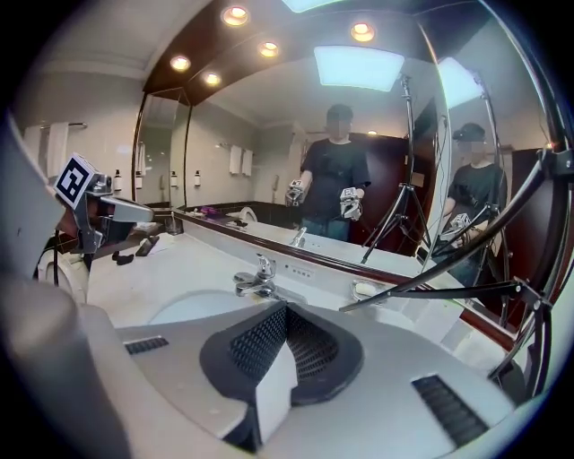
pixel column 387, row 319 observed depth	30.0 cm
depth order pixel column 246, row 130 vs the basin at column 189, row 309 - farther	pixel column 246, row 130
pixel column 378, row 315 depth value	32.2 cm
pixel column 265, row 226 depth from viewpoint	111.4 cm
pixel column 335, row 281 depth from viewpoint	39.2 cm
